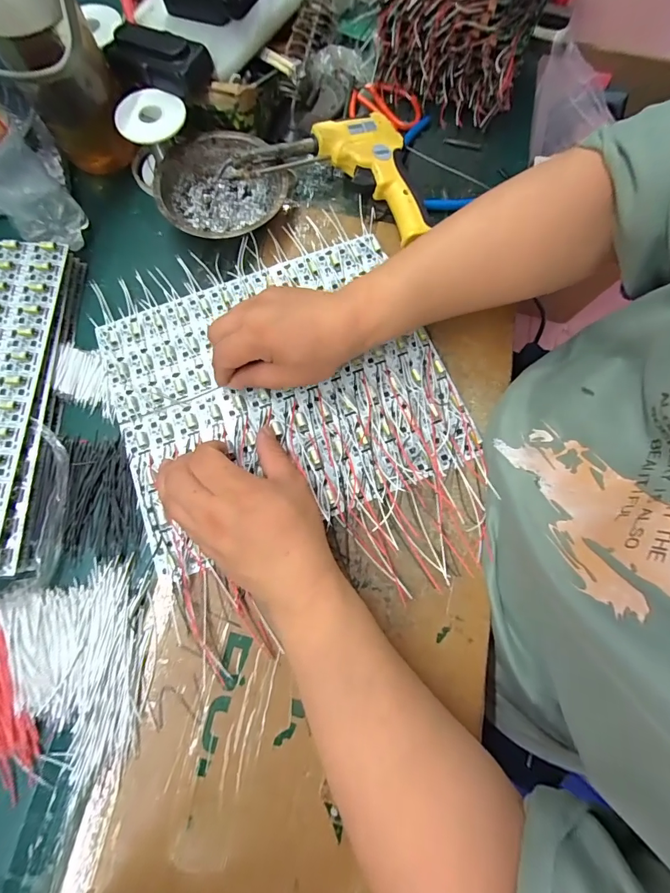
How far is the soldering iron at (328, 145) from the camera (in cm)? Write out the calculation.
Edge pixels: (233, 157), (428, 231)
Real size across the line of sight: about 21.2 cm
Size in the image = sqrt((428 - 233)^2 + (231 - 157)^2) = 209 px
Focal length: about 400 px
Distance = focal length * real size / size in the image = 400 * 21.2 / 209 = 40.6 cm
